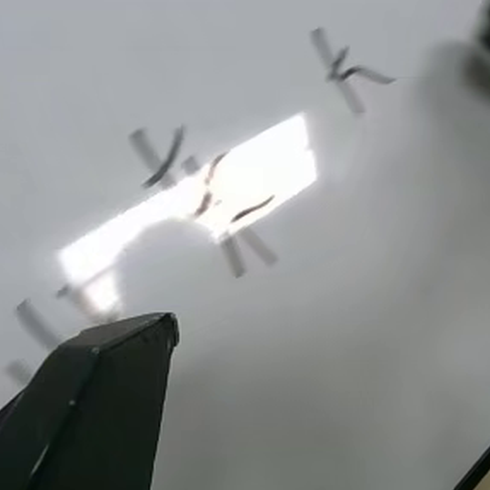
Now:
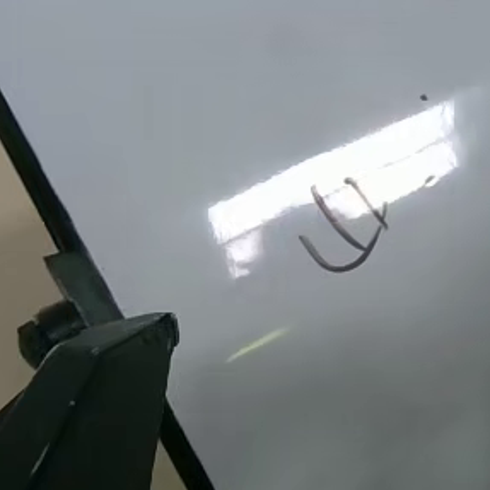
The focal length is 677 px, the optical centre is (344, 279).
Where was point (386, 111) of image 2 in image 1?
[104, 205]
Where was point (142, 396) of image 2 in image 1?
on the gripper
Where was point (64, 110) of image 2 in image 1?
out of view
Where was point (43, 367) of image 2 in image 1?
on the gripper
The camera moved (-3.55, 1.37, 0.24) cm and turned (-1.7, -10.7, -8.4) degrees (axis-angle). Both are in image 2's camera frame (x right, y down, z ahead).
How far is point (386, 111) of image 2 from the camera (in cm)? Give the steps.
Same point in image 1: (104, 205)
Lens distortion: small
Without the rotation = (104, 205) rotated by (1.7, 10.7, 8.4) degrees = (252, 164)
Shift in x = 252 - 386 = -134 px
Pixels from centre = 252 - 344 = -92 px
Depth = (focal length * move right - pixels from centre * move ahead) / shift = (677 * (-3.55) - (-92) * 0.24) / (-134) = (-2403.35 - (-22.08)) / (-134) = -2381.27 / (-134) = 17.8 cm
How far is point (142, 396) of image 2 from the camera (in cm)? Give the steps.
Same point in image 1: it moves with the camera, so can't triangulate
Estimated depth ≈ 9.2 cm
